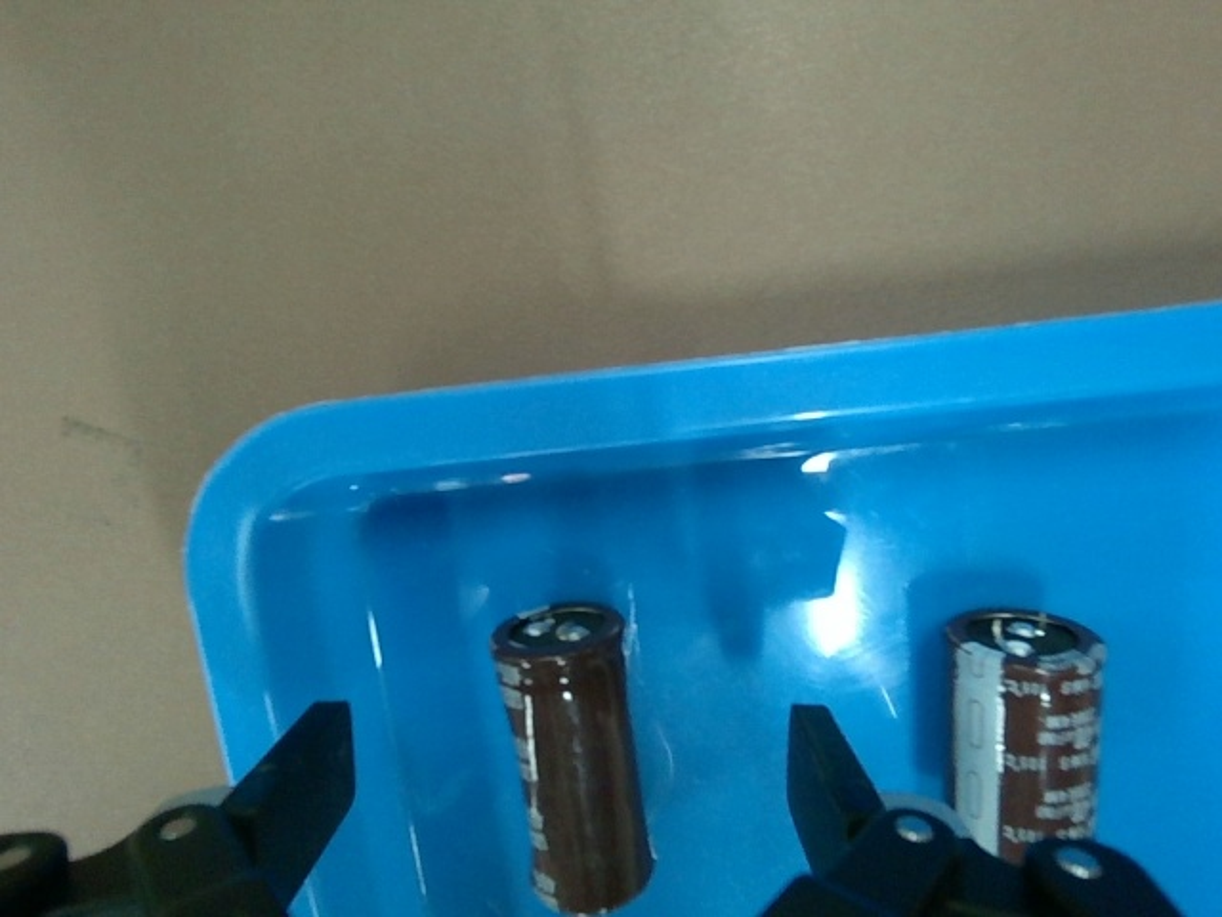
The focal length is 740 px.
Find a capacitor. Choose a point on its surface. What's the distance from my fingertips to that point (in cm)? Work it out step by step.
Where the fingertips would meet: pixel (570, 746), depth ~ 16.4 cm
Capacitor: pixel (573, 753), depth ~ 15.1 cm
Forward = object depth - fingertip depth = 15.1 - 16.4 = -1.3 cm
Right of the fingertips ~ 0.1 cm
Down from the fingertips ~ -0.4 cm
Straight-line distance = sqrt(forward**2 + right**2 + down**2) = sqrt((-1.3)**2 + 0.1**2 + (-0.4)**2) = 1.4 cm
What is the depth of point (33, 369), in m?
0.175
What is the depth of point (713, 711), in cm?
17.9
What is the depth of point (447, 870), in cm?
19.0
